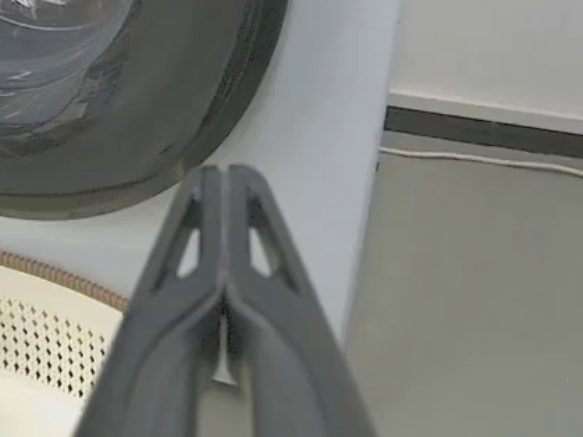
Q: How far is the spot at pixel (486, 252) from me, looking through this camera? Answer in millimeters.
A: 906 mm
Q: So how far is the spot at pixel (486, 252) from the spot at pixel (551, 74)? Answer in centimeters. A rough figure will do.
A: 28 cm
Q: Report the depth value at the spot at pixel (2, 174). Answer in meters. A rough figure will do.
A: 0.51 m
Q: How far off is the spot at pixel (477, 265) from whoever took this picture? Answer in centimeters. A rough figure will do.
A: 89 cm
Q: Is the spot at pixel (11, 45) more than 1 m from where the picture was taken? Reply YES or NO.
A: NO
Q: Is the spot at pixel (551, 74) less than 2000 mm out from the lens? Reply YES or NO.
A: YES
